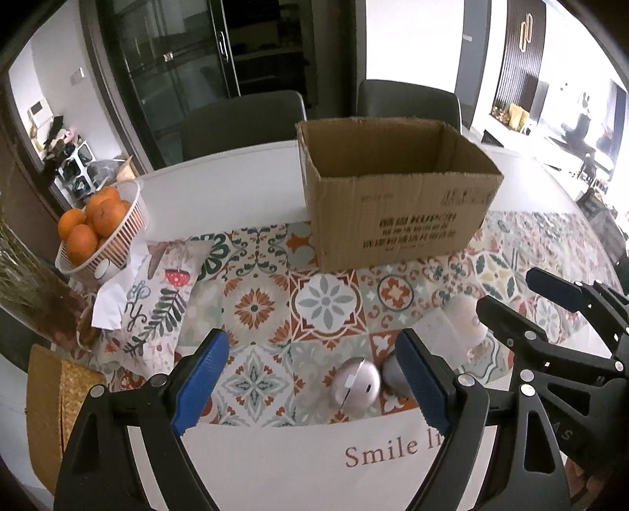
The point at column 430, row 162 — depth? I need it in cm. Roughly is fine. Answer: 34 cm
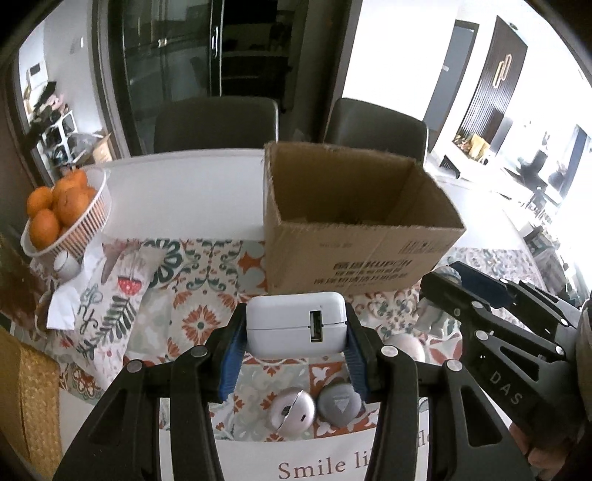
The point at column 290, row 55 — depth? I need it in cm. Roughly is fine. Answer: 104 cm
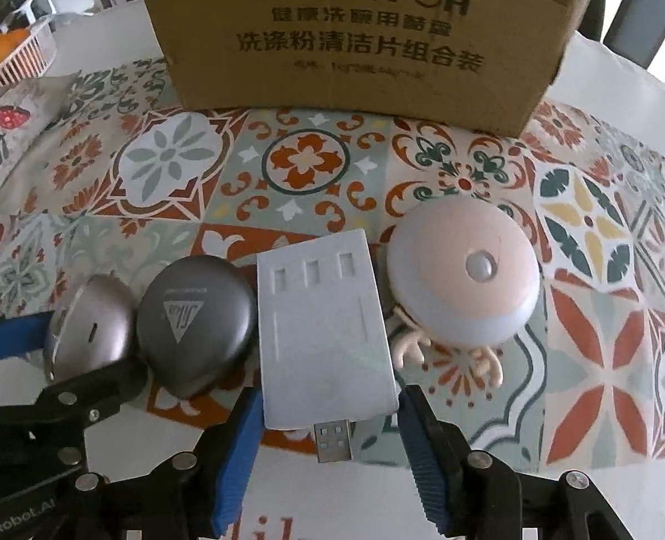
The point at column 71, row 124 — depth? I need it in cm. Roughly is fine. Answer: 23 cm
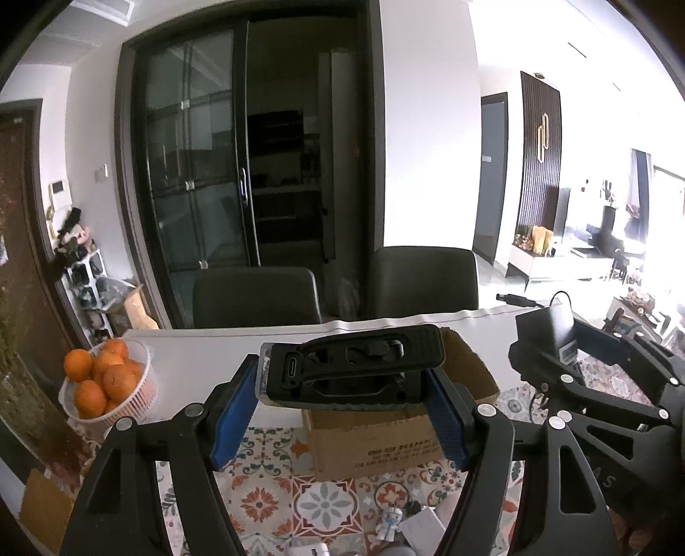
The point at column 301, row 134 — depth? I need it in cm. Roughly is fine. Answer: 139 cm
